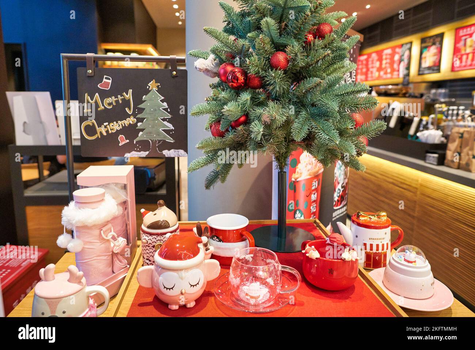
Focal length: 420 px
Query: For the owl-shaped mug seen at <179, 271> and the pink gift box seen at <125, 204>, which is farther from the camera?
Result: the pink gift box
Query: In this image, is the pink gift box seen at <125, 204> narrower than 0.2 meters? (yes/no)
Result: yes
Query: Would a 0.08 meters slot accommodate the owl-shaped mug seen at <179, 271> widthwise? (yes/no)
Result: no
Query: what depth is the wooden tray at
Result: 0.744 meters.
